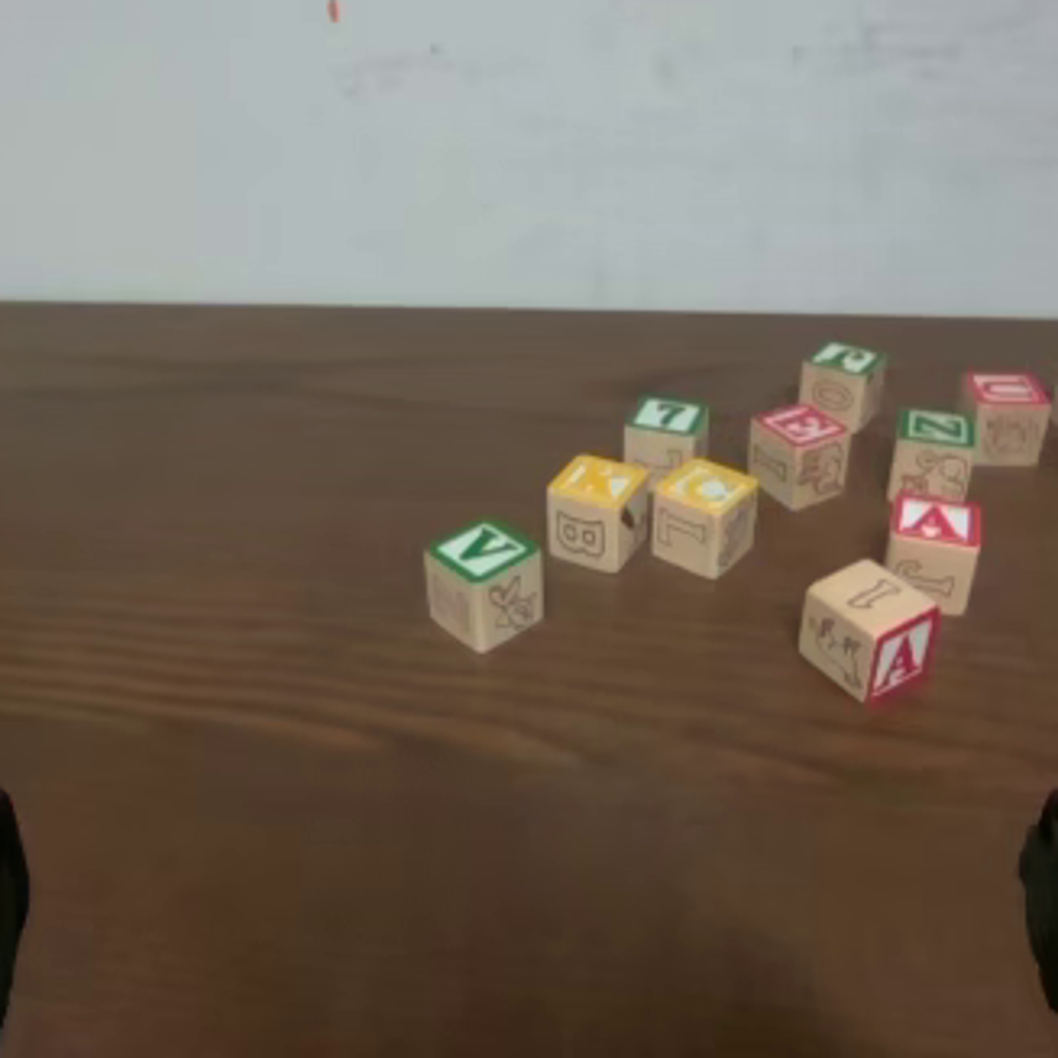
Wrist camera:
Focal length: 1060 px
camera range to the pale block @ (706, 496) (centimetres) = 39
the cube @ (483, 567) width (centimetres) = 4
the cube @ (483, 567) depth (from camera) (centimetres) = 36
the pale block @ (706, 496) est. width (centimetres) = 4
